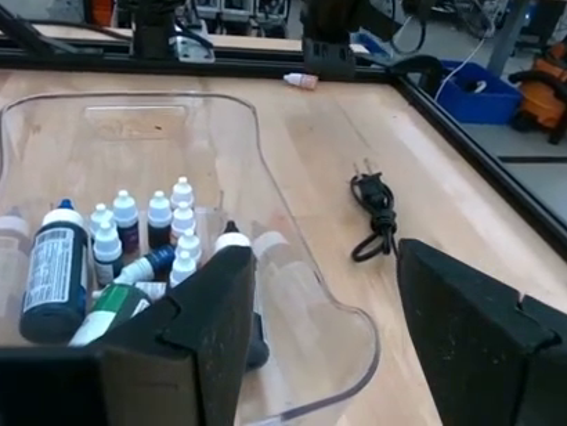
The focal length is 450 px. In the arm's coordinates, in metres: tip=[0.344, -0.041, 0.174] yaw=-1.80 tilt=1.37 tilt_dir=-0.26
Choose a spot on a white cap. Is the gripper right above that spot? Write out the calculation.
White cap: pixel (161, 205)
Going straight down, the gripper lands: below the image
Error right in the image ~ -0.084 m
Error up in the image ~ 0.178 m
Image right, in the arm's axes = (cos(yaw), sin(yaw)) = (cos(-1.80), sin(-1.80)) = (-0.227, -0.974)
Image up, in the arm's axes = (-sin(yaw), cos(yaw)) = (0.974, -0.227)
Move = error right * image right + error up * image up = -0.084 * (-0.227, -0.974) + 0.178 * (0.974, -0.227) = (0.192, 0.041) m
Target = tip + move = (0.344, -0.041) + (0.192, 0.041) = (0.536, 0.000) m
Length of the move = sqrt(0.192**2 + 0.041**2) = 0.196 m
Lined up (within 0.02 m)? 0.196 >= 0.02, so no
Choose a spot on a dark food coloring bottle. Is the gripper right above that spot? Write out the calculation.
Dark food coloring bottle: pixel (53, 310)
Going straight down, the gripper lands: below the image
Error right in the image ~ -0.124 m
Error up in the image ~ 0.091 m
Image right, in the arm's axes = (cos(yaw), sin(yaw)) = (cos(-1.80), sin(-1.80)) = (-0.227, -0.974)
Image up, in the arm's axes = (-sin(yaw), cos(yaw)) = (0.974, -0.227)
Move = error right * image right + error up * image up = -0.124 * (-0.227, -0.974) + 0.091 * (0.974, -0.227) = (0.117, 0.100) m
Target = tip + move = (0.344, -0.041) + (0.117, 0.100) = (0.461, 0.059) m
Length of the move = sqrt(0.117**2 + 0.100**2) = 0.154 m
Lined up (within 0.02 m)? 0.154 >= 0.02, so no
